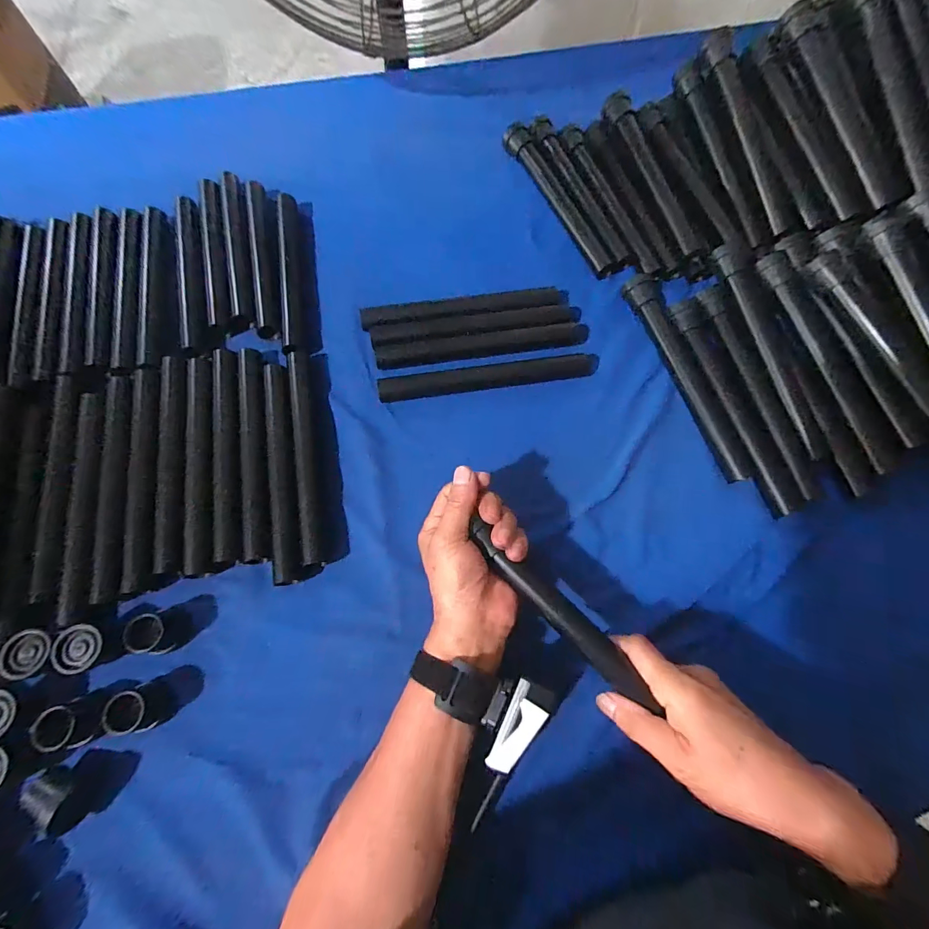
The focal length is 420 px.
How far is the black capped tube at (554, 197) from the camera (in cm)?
52.5
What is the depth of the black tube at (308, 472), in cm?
41.7
